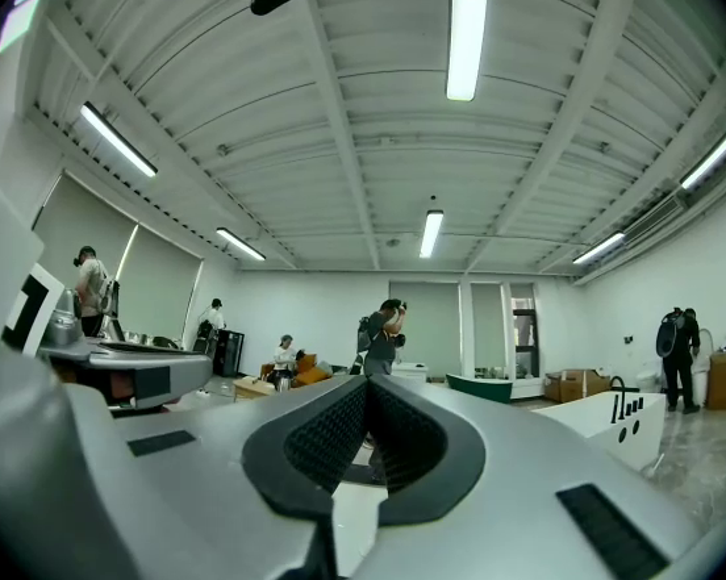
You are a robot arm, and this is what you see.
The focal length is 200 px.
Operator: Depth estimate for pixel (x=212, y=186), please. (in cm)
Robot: Roughly 207.2 cm from the viewpoint.
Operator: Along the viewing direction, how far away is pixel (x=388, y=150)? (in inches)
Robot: 65.3 in from the camera.
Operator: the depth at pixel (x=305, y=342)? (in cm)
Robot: Estimated at 417.3 cm.
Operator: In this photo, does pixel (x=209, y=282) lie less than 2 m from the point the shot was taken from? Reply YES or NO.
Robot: NO
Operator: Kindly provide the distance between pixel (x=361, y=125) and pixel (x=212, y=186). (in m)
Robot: About 2.076 m, straight-line.
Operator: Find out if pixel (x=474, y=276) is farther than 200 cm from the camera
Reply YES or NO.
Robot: YES
